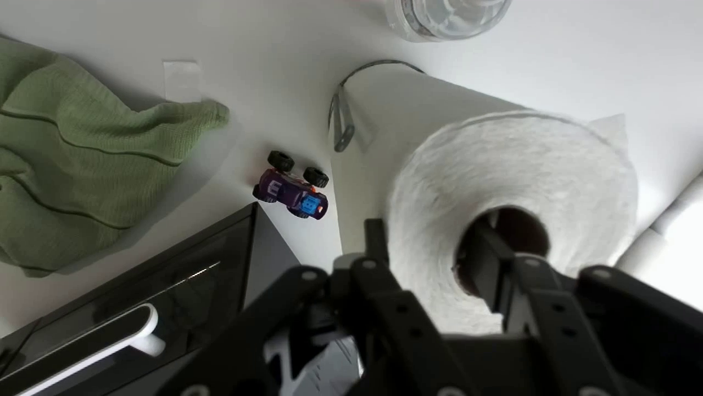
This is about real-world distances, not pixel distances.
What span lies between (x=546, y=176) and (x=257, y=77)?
0.323 metres

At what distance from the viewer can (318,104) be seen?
419 mm

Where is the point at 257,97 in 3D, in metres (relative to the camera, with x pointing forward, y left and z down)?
(0.412, 0.099, -0.105)

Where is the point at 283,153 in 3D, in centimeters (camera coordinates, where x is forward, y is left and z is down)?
(43.5, 7.7, -5.1)

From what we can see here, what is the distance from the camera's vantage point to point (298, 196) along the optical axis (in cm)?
40.6

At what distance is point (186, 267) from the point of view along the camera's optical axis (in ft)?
1.296

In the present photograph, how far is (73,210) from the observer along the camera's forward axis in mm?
419

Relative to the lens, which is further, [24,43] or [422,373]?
[24,43]

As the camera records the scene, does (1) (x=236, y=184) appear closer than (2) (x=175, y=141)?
No

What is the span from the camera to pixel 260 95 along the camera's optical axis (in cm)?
41.2

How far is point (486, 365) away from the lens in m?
0.087

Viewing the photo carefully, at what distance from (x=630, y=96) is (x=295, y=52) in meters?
0.370

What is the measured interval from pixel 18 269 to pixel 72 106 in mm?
225

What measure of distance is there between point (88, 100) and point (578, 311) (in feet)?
1.378

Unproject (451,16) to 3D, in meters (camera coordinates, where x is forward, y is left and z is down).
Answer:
(0.240, -0.058, -0.109)

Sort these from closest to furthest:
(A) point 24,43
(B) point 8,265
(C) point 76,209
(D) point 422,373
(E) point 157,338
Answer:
(D) point 422,373
(E) point 157,338
(A) point 24,43
(C) point 76,209
(B) point 8,265

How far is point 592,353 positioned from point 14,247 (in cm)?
50.4

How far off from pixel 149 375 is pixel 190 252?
15.9cm

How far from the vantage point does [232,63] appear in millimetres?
399

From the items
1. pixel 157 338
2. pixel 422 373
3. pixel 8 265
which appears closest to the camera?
pixel 422 373

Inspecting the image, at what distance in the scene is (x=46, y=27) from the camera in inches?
14.73

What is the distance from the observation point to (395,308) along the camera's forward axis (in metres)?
0.097
